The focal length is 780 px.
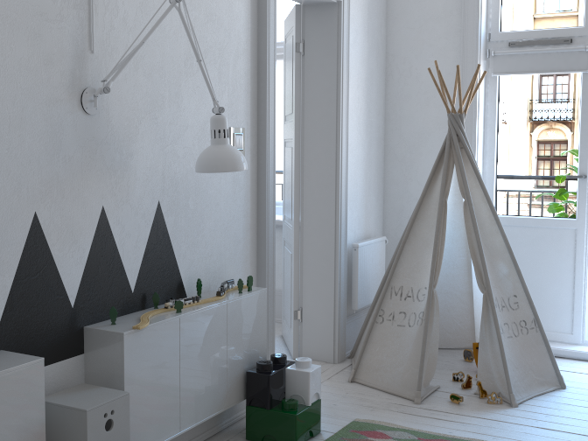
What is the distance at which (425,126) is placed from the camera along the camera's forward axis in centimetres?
498

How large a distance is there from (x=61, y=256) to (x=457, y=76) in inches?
103

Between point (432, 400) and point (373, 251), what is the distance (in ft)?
3.81

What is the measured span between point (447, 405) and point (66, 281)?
2.05m

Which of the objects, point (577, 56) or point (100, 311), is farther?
point (577, 56)

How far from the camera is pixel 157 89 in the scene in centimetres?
296

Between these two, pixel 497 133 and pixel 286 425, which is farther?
pixel 497 133

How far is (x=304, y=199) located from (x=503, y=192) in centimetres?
133

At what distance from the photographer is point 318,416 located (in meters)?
3.38

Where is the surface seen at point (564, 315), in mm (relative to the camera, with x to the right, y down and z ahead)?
(1666, 584, 4799)

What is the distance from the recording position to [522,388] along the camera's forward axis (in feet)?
12.9

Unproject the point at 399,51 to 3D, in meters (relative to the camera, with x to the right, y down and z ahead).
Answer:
(0.68, -1.10, 5.02)

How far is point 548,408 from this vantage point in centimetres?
377

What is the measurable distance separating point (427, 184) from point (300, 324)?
3.69 ft

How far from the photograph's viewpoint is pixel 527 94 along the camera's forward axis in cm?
481

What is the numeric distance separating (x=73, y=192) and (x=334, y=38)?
2198 mm

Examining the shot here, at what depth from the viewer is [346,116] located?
14.5ft

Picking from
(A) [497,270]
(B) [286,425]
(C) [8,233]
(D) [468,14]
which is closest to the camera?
(C) [8,233]

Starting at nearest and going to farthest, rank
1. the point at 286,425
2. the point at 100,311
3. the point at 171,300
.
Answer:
the point at 100,311, the point at 171,300, the point at 286,425

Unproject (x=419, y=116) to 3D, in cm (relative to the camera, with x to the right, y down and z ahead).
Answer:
(81, -67, 499)

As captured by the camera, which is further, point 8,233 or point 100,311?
point 100,311

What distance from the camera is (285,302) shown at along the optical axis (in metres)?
4.96

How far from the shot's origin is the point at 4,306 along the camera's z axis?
2352mm
